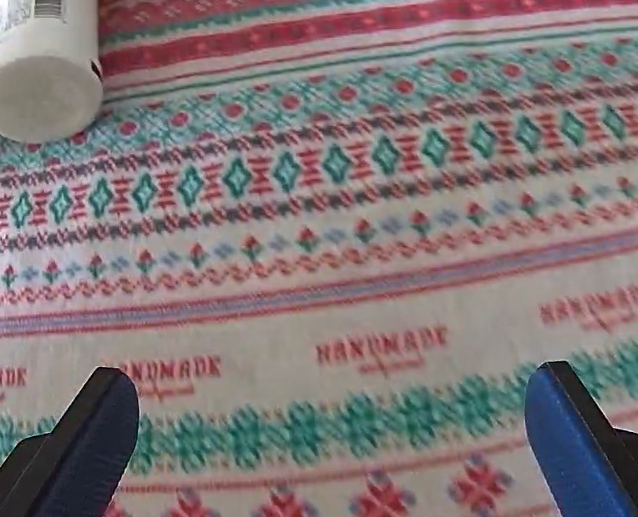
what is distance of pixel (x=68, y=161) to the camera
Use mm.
Roughly 237 millimeters.
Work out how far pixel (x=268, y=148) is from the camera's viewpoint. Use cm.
Looks like 22.7 centimeters.
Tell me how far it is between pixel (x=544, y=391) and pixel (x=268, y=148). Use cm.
approx 16.0 centimeters
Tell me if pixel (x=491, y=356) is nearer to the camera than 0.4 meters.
yep
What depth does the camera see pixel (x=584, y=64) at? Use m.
Depth: 0.228 meters.
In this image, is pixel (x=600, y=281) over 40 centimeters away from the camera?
nope
